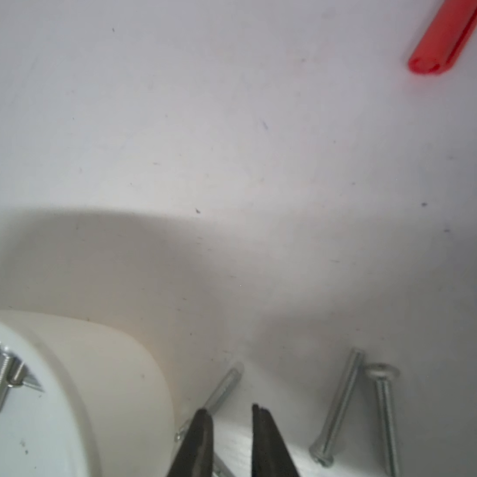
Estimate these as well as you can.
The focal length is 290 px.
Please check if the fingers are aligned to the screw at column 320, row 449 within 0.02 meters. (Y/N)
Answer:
N
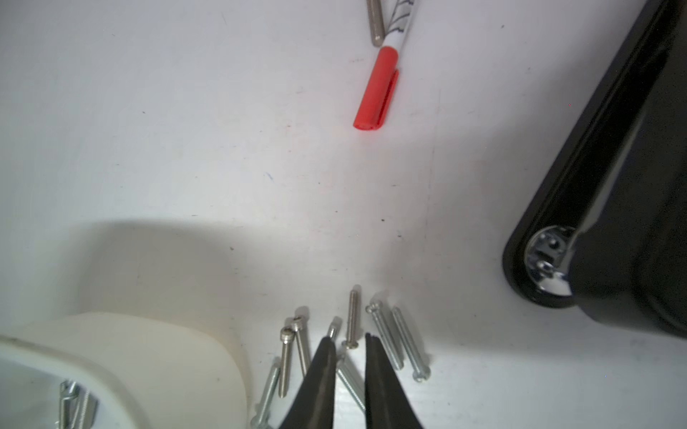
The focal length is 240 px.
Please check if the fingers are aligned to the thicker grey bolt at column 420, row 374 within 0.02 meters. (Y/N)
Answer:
N
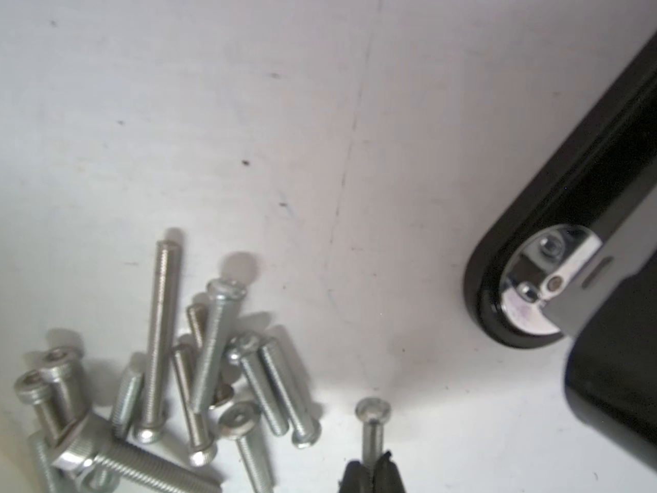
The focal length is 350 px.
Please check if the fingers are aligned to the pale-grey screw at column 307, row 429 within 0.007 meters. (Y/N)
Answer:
N
